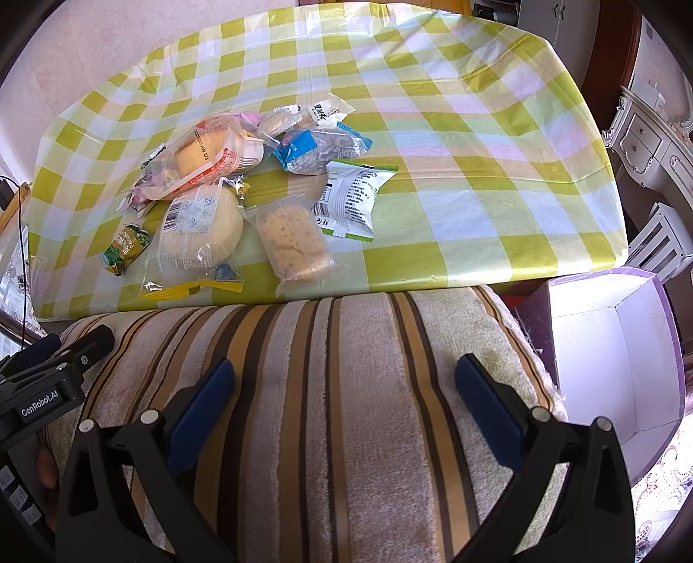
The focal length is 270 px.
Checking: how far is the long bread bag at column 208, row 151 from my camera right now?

161 mm.

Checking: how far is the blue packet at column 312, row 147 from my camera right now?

200 mm.

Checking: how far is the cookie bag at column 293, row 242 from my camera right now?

176 mm.

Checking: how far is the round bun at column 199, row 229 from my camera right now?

165 mm.

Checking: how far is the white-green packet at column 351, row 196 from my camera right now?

179 mm.

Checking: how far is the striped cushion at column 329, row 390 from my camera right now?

104 mm.

